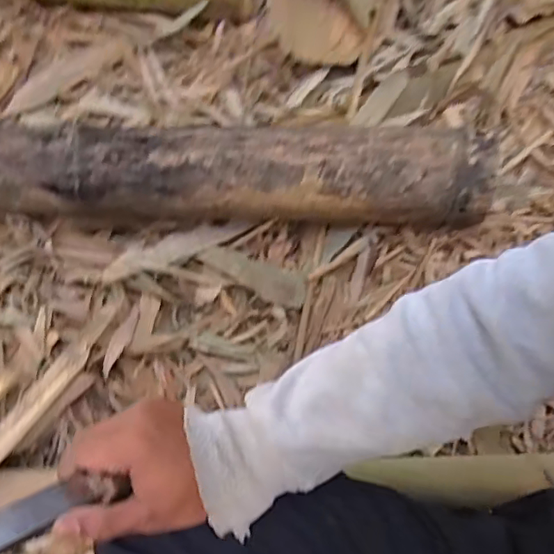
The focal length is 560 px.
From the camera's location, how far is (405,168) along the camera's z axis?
71.8 cm

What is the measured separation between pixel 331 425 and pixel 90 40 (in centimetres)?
101.2

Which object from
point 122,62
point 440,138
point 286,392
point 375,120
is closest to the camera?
point 286,392

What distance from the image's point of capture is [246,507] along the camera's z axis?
0.369m

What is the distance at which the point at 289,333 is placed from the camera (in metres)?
0.733

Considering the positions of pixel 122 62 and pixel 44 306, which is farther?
pixel 122 62

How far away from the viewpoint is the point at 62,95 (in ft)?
3.307

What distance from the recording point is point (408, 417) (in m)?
0.365

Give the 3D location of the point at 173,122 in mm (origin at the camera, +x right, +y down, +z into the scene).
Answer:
(-175, -246, 960)

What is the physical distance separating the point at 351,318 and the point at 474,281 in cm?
37.4

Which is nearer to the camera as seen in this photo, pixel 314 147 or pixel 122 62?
pixel 314 147

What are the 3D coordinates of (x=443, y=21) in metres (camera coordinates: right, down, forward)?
(0.253, -0.392, 1.037)

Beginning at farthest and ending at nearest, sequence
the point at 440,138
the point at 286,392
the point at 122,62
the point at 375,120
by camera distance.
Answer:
the point at 122,62, the point at 375,120, the point at 440,138, the point at 286,392

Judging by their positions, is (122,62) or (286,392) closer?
(286,392)

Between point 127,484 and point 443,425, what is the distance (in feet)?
0.686

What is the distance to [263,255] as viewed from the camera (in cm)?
79.5

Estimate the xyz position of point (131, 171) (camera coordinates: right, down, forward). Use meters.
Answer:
(-0.183, -0.126, 0.705)

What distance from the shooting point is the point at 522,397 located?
363mm

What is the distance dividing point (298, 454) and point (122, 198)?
0.455 m

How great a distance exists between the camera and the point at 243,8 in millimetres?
1148

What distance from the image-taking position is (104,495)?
13.31 inches

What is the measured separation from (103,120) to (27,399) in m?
0.527

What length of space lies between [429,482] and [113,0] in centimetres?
105.0
